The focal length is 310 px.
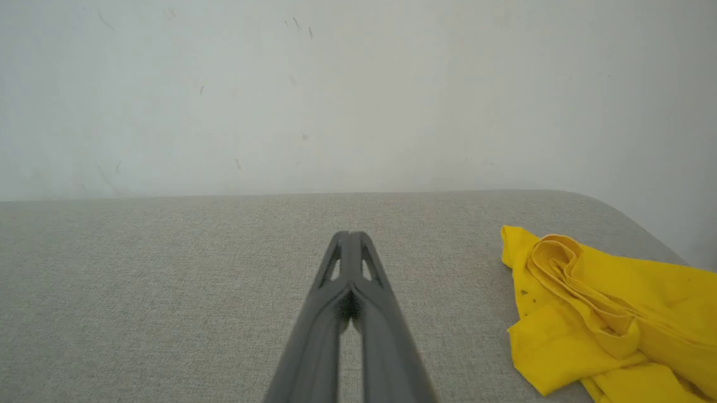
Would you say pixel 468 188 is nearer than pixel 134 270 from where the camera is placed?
No

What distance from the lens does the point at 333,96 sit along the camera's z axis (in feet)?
1.566

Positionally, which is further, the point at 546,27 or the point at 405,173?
the point at 405,173

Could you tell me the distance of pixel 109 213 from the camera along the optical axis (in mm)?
381

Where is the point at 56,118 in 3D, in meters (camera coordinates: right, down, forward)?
(-0.520, -0.143, 0.505)

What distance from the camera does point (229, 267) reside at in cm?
27.8

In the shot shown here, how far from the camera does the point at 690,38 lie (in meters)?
0.417

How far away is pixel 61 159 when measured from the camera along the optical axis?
1.789 feet

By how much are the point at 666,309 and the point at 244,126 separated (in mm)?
531

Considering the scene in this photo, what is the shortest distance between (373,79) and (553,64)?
0.259 metres

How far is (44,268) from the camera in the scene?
280 millimetres

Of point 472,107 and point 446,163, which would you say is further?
point 446,163

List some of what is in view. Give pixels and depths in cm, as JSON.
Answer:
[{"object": "garment", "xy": [631, 318], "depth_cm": 18.0}]

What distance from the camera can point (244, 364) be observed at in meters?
0.198

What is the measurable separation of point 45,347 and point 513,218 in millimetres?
436

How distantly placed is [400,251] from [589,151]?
1.392 ft

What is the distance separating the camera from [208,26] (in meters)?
0.430

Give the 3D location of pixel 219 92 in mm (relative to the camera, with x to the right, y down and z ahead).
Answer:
(-218, -171, 478)
